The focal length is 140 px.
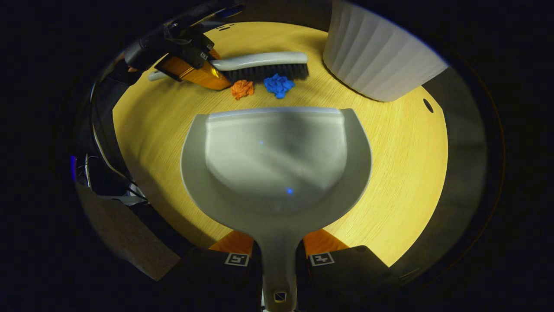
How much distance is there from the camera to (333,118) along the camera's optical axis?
0.17 m

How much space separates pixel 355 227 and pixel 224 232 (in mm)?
201

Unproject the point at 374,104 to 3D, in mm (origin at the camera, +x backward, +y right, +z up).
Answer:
(-199, 186, 121)

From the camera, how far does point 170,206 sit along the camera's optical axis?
0.582ft

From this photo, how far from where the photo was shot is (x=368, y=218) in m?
0.17

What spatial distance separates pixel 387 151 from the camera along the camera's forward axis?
7.19 inches

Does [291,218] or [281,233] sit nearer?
[281,233]

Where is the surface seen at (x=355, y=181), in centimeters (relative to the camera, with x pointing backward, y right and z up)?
(-12.5, 7.9, -2.6)

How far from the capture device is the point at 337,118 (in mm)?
168

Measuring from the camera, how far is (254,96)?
0.21 meters

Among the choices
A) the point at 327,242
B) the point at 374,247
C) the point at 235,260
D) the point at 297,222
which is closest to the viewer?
the point at 235,260

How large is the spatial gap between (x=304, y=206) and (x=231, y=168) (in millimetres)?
99

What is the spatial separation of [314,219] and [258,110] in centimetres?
15.6

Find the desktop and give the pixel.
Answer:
[402,160]

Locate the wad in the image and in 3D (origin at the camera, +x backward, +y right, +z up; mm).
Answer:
[278, 85], at (-193, 1, 135)

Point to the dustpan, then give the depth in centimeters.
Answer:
[277, 164], 16.3 centimeters

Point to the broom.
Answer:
(264, 64)

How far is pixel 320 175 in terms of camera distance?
0.16 m

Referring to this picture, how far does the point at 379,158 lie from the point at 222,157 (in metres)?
0.24

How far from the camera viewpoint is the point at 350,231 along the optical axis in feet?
0.54

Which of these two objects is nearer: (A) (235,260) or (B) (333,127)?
(A) (235,260)
